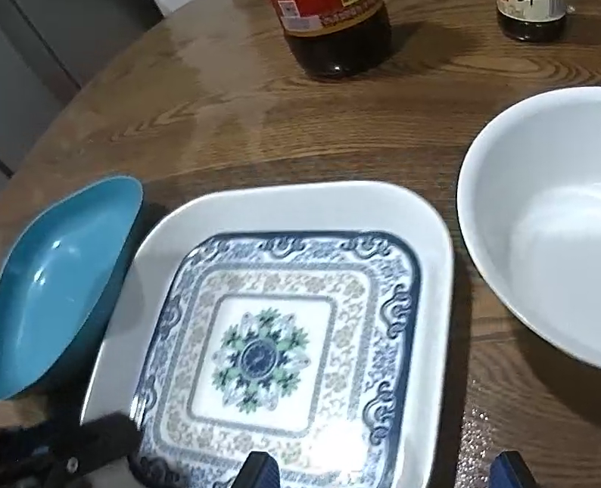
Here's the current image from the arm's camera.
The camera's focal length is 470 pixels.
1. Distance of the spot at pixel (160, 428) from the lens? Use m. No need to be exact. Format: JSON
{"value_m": 0.18}
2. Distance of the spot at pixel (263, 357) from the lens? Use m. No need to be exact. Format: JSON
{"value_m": 0.18}
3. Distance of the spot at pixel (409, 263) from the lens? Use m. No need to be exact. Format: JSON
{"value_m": 0.18}
